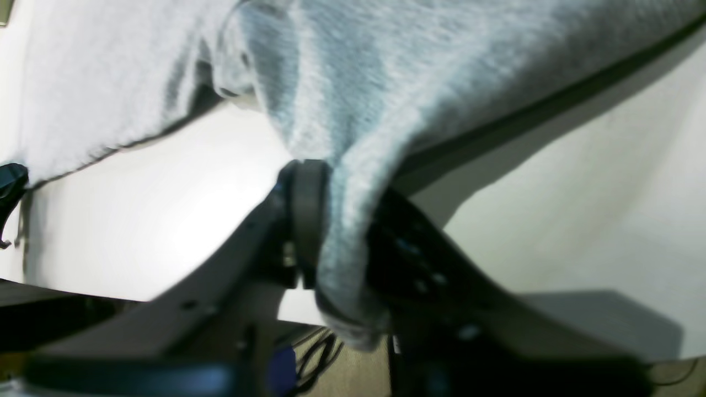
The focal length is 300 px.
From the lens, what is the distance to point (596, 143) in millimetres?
78

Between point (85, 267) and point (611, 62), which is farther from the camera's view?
point (85, 267)

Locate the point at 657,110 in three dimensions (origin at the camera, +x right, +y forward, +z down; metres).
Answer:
(0.074, 0.073, -0.022)

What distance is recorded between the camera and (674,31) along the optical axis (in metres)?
0.070

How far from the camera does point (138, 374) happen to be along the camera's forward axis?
3.7cm

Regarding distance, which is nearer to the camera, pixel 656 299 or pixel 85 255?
pixel 656 299

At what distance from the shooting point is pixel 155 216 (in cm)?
17.1

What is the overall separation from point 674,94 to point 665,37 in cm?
1.4

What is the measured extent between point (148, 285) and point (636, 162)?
222mm

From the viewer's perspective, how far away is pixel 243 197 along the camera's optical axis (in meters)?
0.137

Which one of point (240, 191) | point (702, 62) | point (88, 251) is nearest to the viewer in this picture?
point (702, 62)

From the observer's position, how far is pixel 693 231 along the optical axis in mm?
70

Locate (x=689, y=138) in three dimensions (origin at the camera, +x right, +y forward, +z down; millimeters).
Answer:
(80, 70, -14)

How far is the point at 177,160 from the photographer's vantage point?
159 millimetres

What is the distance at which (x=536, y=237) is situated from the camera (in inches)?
3.28

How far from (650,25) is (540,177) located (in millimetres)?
42

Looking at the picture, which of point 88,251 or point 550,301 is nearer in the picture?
point 550,301

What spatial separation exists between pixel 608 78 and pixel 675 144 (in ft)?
0.073

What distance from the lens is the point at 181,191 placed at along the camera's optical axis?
0.522 feet

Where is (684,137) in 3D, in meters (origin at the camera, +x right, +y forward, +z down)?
(0.079, 0.071, -0.015)

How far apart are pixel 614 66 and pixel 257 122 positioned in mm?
118

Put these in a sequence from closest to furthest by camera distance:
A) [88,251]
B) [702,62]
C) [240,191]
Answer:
[702,62], [240,191], [88,251]
